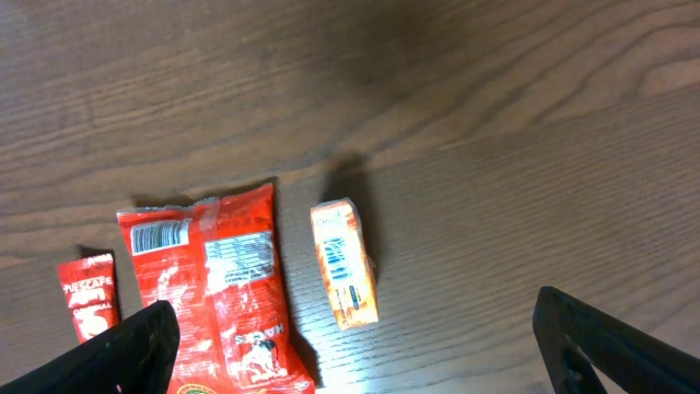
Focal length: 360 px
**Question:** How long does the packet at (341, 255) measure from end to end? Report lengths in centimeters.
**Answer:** 8 cm

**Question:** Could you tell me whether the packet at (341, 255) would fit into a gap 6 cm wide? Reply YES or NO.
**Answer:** YES

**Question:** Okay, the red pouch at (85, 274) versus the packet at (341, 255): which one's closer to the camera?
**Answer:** the packet

